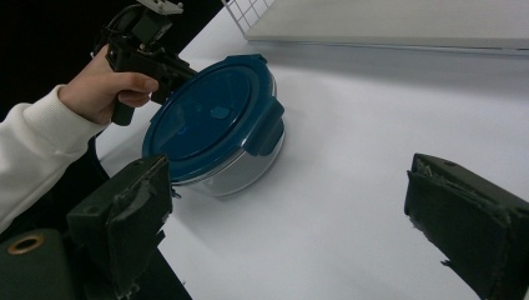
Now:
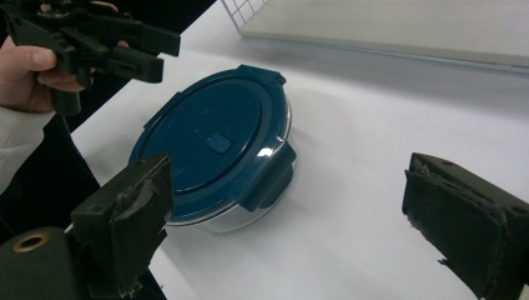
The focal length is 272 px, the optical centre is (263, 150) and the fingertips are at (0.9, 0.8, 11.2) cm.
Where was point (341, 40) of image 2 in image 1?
[343, 38]
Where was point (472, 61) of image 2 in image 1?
[475, 48]
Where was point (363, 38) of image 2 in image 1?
[364, 34]
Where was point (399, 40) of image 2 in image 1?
[400, 33]
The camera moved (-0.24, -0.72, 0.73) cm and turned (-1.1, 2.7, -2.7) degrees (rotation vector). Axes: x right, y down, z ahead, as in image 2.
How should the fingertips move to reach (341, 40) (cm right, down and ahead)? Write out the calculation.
In image 1: (343, 38)
Lens distortion: small
Corrected for the turn = (343, 38) rotated by (1.1, -2.7, 2.7) degrees = (335, 37)
Parallax in x = 335 - 341 = -6 px, too small to triangulate
Depth by eye: about 29.9 cm
Right of the camera = (x - centre x) * depth / focal length = (341 - 263) * 29.9 / 272 = 8.6 cm
Down from the camera = (y - centre y) * depth / focal length = (40 - 150) * 29.9 / 272 = -12.1 cm
Offset = (right, down, depth) - fingertips = (8.6, -12.1, 29.9) - (0.9, 0.8, 11.2) = (7.7, -12.9, 18.7) cm
Between the fingers? no
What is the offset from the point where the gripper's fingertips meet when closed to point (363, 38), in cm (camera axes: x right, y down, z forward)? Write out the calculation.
In image 1: (364, 34)
Lens distortion: small
Corrected for the turn = (364, 34) rotated by (1.1, -2.7, 2.7) degrees = (356, 34)
Parallax in x = 356 - 363 = -7 px, too small to triangulate
Depth by eye: about 28.3 cm
Right of the camera: about 10.5 cm
Down from the camera: about -11.8 cm
Offset = (right, down, depth) - fingertips = (10.5, -11.8, 28.3) - (0.9, 0.8, 11.2) = (9.6, -12.6, 17.1) cm
Between the fingers? no
